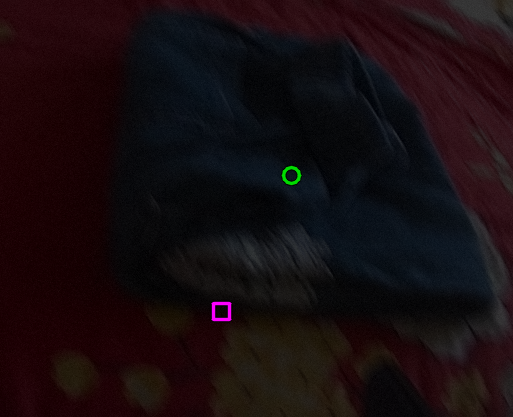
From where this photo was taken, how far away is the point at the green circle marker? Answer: Depth: 0.190 m.
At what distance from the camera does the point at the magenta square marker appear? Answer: It's roughly 0.203 m from the lens.
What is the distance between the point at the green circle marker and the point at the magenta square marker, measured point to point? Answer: Around 0.064 m, point to point.
